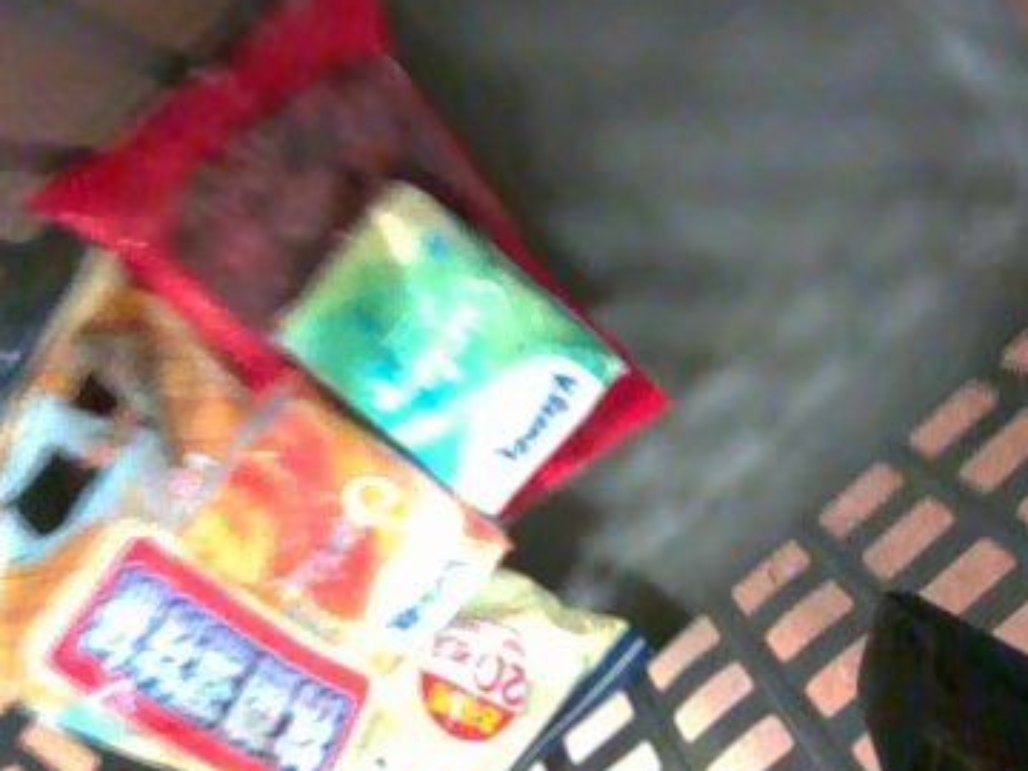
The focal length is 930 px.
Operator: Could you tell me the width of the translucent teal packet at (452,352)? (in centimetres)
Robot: 5.2 cm.
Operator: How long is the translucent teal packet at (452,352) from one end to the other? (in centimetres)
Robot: 7.3 cm.
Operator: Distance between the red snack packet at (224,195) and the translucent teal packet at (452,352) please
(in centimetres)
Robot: 7.3 cm.
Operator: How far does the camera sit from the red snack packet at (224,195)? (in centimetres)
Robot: 24.2 cm.
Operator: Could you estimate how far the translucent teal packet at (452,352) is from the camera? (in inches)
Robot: 9.0 in.
